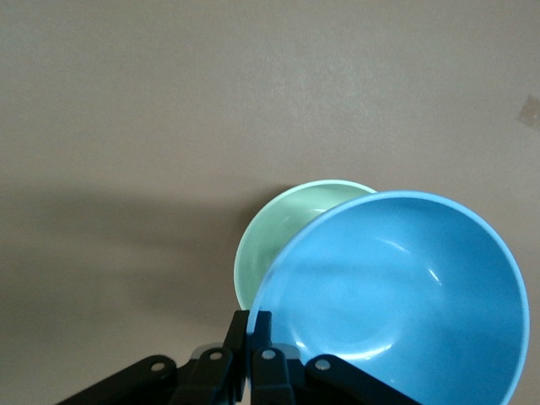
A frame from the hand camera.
What is the distance between the camera and point (283, 173), in millimetres?
Estimated at 273 mm.

Looking from the camera, how much further away is point (526, 256) than point (386, 44), in millimetres?
Around 51 mm deeper.

depth from camera for point (105, 218)
Give it in millimetres.
About 263 mm.

